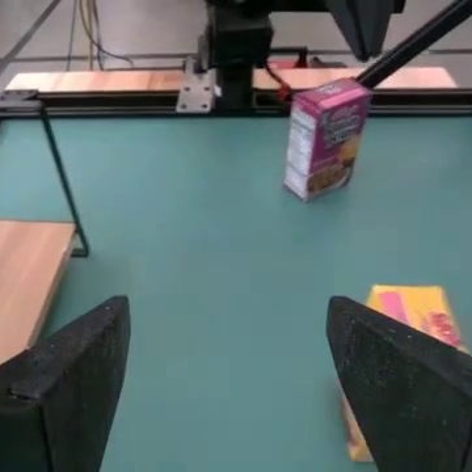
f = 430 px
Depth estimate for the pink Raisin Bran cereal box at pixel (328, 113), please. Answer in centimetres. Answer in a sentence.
The depth of the pink Raisin Bran cereal box at pixel (328, 113) is 42.9cm.
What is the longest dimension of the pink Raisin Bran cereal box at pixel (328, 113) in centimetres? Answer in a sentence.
The object referred to as the pink Raisin Bran cereal box at pixel (328, 113) is roughly 12.8cm long.
